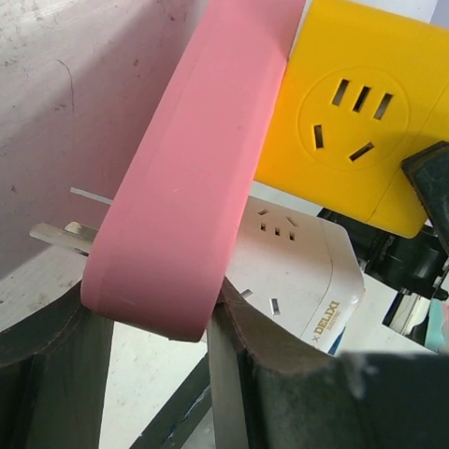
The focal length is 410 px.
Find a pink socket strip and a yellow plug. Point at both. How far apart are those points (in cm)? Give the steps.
Pink socket strip: at (163, 245), depth ≈ 9.7 cm
Yellow plug: at (398, 84), depth ≈ 11.1 cm
Gap across the image ≈ 7.8 cm
Depth gap = 11.1 - 9.7 = 1.4 cm
Total distance = sqrt(gap across the image^2 + depth gap^2) = sqrt(7.8^2 + 1.4^2) = 7.9 cm
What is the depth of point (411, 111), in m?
0.113
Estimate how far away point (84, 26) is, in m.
0.127
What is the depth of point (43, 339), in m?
0.081
